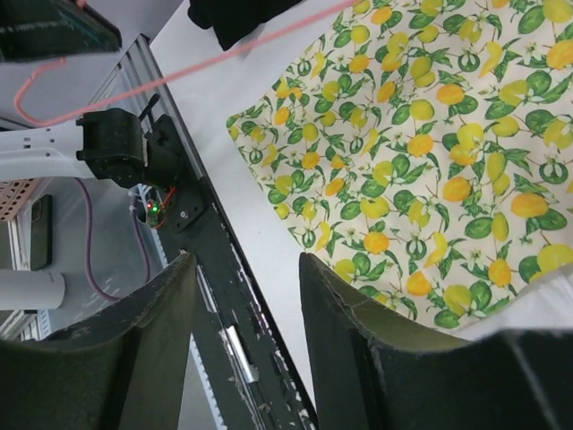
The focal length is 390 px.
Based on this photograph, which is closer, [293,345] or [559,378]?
[559,378]

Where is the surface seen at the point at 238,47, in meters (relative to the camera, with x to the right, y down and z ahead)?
(-0.070, -0.243, 0.555)

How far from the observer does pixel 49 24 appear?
254mm

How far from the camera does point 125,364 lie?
0.063 meters

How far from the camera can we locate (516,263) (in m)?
0.302

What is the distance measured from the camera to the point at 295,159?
18.36 inches

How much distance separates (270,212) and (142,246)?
9.67 inches

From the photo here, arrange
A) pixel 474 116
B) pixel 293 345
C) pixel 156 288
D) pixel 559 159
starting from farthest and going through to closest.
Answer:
1. pixel 293 345
2. pixel 474 116
3. pixel 559 159
4. pixel 156 288

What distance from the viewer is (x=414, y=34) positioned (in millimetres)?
406

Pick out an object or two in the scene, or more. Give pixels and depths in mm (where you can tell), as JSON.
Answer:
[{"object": "skirt", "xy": [455, 152], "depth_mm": 359}, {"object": "hanger", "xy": [168, 79]}]

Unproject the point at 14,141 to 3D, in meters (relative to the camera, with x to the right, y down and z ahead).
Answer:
(-0.329, -0.090, 0.438)

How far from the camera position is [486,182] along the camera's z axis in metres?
0.341

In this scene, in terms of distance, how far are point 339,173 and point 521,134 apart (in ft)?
0.538

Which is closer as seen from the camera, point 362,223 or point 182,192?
point 362,223

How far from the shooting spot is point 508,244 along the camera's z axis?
30.9 cm

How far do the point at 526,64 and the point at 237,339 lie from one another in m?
0.402

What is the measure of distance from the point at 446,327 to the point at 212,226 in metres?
0.313

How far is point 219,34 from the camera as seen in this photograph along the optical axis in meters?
0.513
